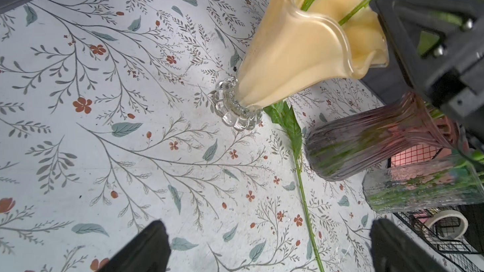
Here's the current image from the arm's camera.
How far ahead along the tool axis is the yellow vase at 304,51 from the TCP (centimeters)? 14.4 cm
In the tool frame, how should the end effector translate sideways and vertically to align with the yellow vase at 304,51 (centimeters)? right 3.4 cm, up 3.5 cm
